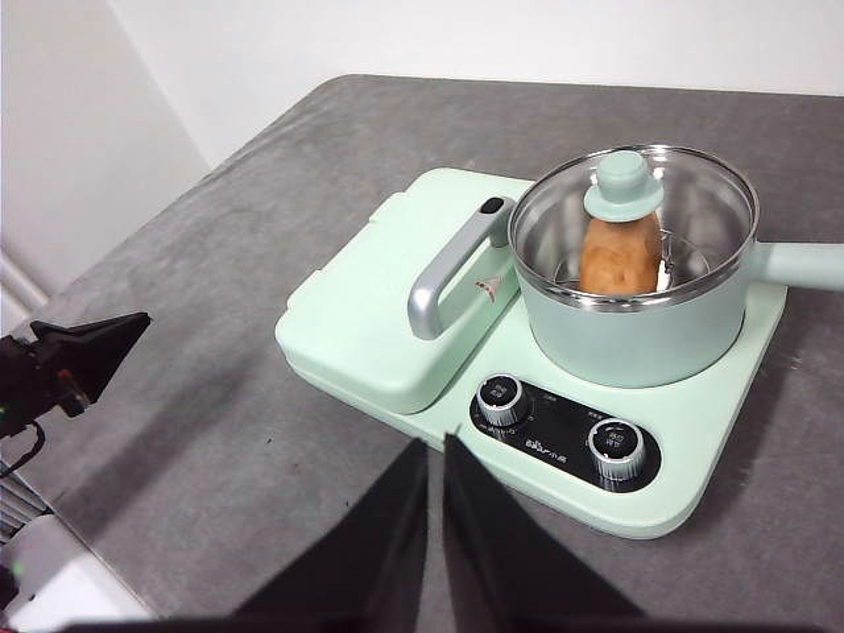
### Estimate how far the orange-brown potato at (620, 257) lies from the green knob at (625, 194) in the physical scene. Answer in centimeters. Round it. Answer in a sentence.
The direct distance between the green knob at (625, 194) and the orange-brown potato at (620, 257) works out to 4 cm.

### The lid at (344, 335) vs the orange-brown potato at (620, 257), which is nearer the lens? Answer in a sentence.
Checking the lid at (344, 335) against the orange-brown potato at (620, 257), the one with less depth is the orange-brown potato.

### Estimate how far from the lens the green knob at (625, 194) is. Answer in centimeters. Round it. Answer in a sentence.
In this image, the depth of the green knob at (625, 194) is roughly 37 cm.

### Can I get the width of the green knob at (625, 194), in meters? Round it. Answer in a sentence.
A gripper closing on the green knob at (625, 194) needs an opening of about 0.04 m.

